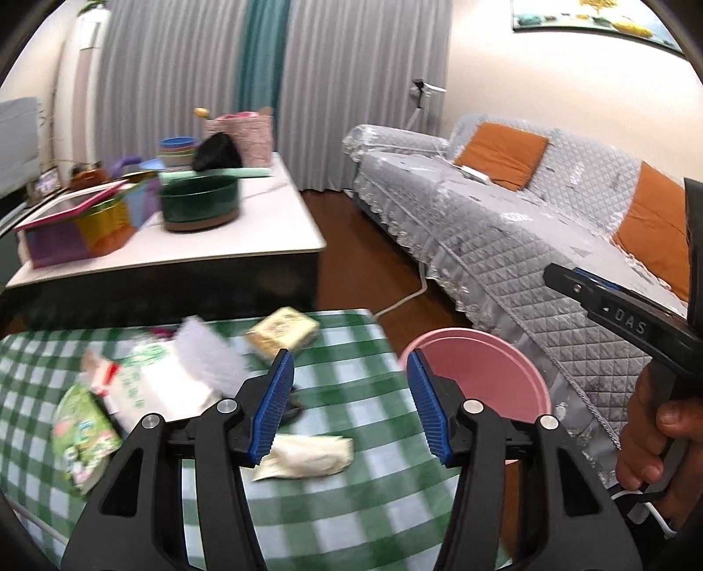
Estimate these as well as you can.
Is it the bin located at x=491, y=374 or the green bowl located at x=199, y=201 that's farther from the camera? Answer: the bin
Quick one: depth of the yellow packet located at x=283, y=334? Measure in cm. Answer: 29.9cm
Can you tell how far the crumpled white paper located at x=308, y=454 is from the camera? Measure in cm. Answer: 17.4cm
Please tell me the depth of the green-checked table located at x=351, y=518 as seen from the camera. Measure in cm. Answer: 15.9cm
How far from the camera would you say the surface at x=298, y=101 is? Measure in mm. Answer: 1664mm
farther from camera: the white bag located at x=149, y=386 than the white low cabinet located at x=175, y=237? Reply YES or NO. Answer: NO
